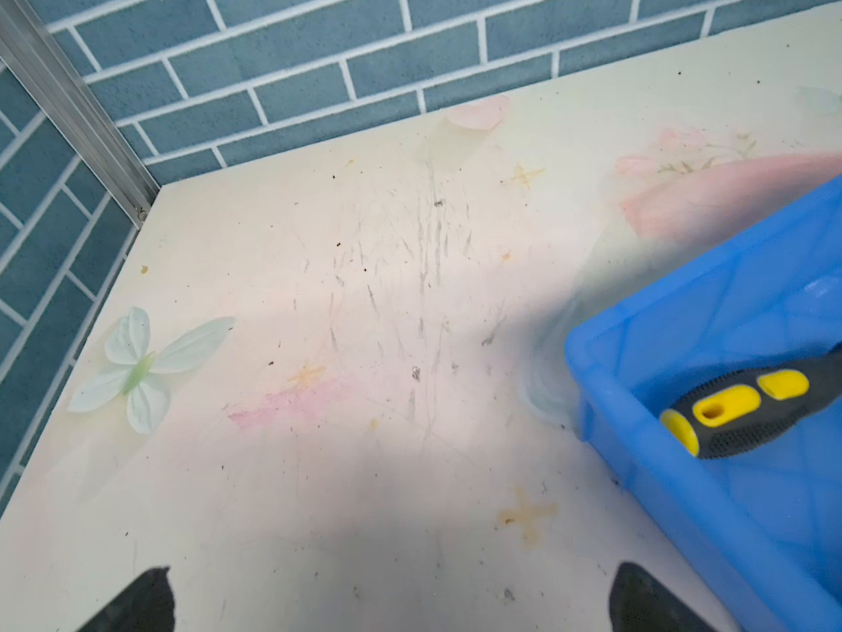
Query: Left or right of the claw is the screwdriver at (x=779, y=400)?
[A] right
[B] left
Result: A
Query: Would moving the gripper 13 centimetres in its pointing direction leave it still before the screwdriver at (x=779, y=400)?
[A] Yes
[B] No
Result: B
Query: What is the forward (approach-axis) distance from the jaw tips to the bin at (x=695, y=513)? Give it in cm.
Result: 2.1 centimetres.
